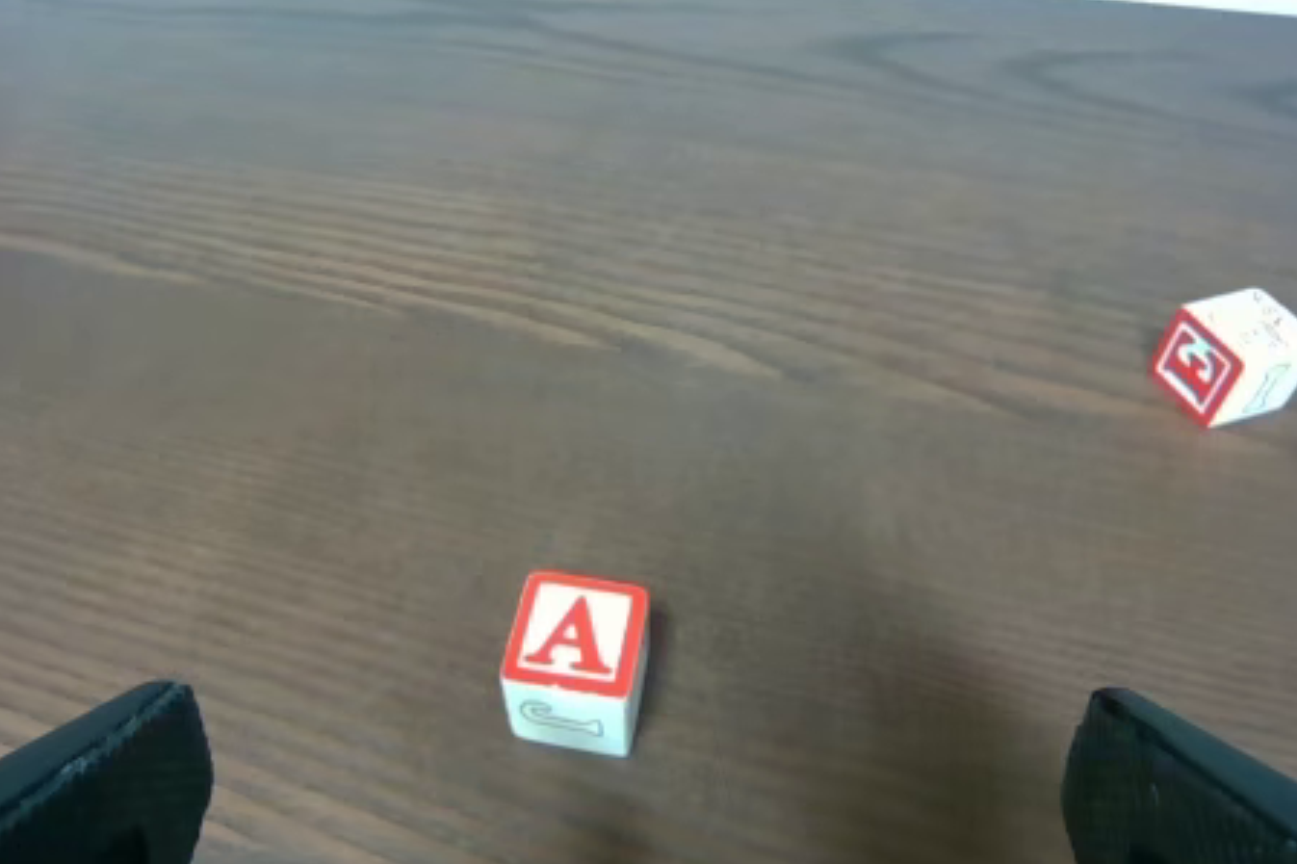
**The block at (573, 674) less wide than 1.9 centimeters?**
No

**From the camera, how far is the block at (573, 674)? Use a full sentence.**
Along the camera's viewing axis, the block at (573, 674) is 8.4 inches out.

